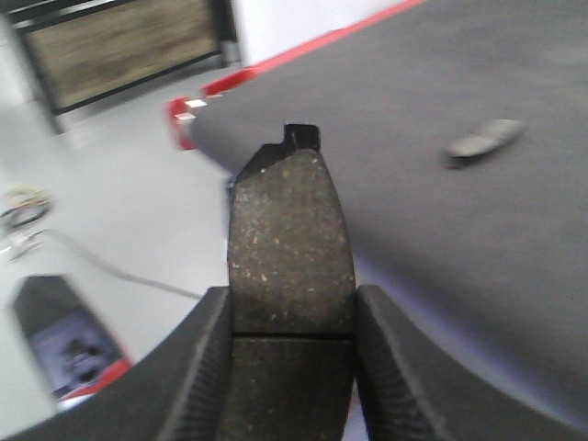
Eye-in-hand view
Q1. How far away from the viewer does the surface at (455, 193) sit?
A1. 49.6 centimetres

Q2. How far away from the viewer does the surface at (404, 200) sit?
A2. 50.0 centimetres

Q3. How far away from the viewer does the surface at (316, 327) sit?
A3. 12.1 centimetres

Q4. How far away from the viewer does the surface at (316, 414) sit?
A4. 12.0 centimetres

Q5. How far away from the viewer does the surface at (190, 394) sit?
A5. 7.7 centimetres

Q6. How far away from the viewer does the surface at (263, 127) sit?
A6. 67.8 centimetres

